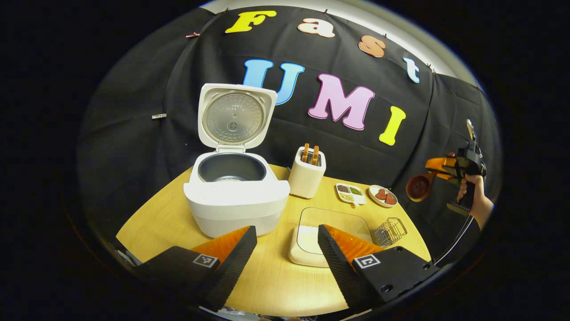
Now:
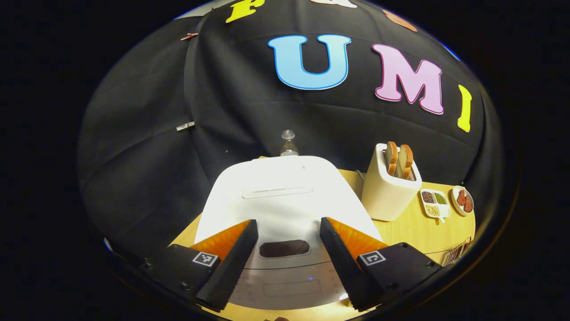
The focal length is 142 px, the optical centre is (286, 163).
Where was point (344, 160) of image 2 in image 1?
[277, 161]
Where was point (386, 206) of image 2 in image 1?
[302, 185]
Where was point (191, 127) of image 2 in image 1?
[162, 118]
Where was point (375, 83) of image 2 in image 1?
[309, 104]
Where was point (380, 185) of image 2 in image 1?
[296, 169]
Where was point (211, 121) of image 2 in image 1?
[179, 116]
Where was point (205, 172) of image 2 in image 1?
[166, 160]
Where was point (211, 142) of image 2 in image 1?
[175, 135]
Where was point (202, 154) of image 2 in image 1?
[165, 144]
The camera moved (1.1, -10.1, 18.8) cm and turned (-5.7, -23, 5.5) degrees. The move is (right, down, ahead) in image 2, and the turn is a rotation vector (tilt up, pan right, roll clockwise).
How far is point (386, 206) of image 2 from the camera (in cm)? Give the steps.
Same point in image 1: (302, 185)
Lens distortion: too large to triangulate
Estimated depth ≈ 28.4 cm
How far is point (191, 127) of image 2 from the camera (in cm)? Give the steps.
Same point in image 1: (162, 118)
Lens distortion: too large to triangulate
Estimated depth ≈ 63.6 cm
